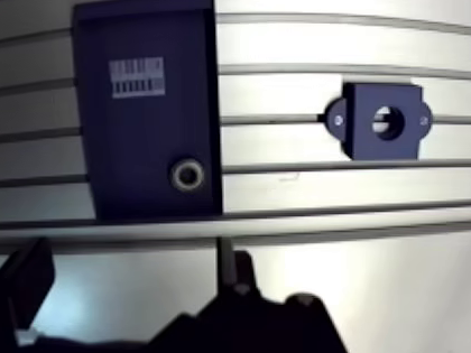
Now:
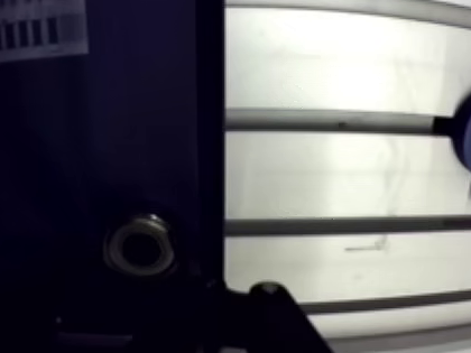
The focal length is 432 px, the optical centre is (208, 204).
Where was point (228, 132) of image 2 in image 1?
[222, 126]
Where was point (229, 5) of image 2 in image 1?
[220, 74]
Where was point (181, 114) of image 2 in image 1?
[203, 118]
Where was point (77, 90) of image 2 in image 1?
[161, 109]
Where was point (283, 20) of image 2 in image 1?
[243, 79]
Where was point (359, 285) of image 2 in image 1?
[291, 199]
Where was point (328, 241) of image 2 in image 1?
[271, 176]
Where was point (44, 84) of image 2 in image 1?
[146, 106]
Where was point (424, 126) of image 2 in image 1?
[312, 119]
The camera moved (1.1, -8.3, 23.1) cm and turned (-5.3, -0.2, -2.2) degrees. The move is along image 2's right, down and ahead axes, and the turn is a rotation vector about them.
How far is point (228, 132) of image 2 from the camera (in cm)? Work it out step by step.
In image 1: (222, 126)
Lens distortion: small
With the camera's turn undone = (222, 126) rotated by (5.3, 0.2, 2.2) degrees = (228, 85)
Disparity in y = 85 - 132 = -47 px
Pixels from centre = 85 - 204 = -119 px
Depth = (focal length * move down - pixels from centre * move ahead) / disparity = (432 * (-8.3) - (-119) * 23.1) / (-47) = (-3585.6 - (-2748.9)) / (-47) = -836.7 / (-47) = 17.8 cm
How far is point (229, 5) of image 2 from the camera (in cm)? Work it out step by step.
In image 1: (220, 74)
Lens distortion: too large to triangulate
Estimated depth ≈ 15.0 cm
